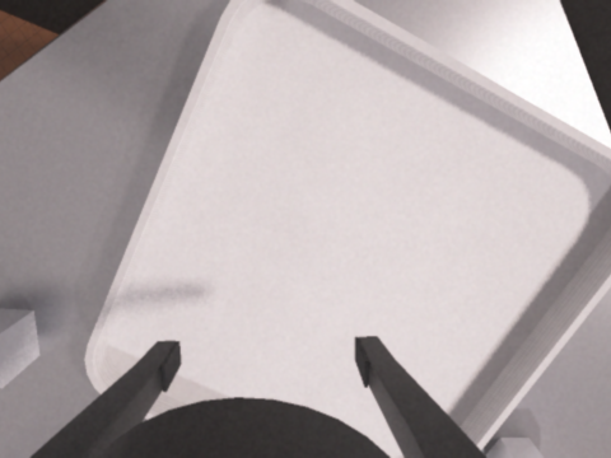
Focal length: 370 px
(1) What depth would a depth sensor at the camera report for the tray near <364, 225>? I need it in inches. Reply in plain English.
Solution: By my estimate, the tray near <364, 225> is 9.8 inches from the camera.
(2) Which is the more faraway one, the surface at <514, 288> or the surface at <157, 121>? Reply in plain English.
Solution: Comparing how far the surface at <514, 288> and the surface at <157, 121> are from the camera, the farther is the surface at <514, 288>.
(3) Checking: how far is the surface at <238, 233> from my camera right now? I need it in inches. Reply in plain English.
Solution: By my estimate, the surface at <238, 233> is 9.7 inches from the camera.
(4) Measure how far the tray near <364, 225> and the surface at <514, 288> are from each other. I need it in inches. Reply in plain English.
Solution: The distance separating the tray near <364, 225> and the surface at <514, 288> is roughly 4.6 inches.
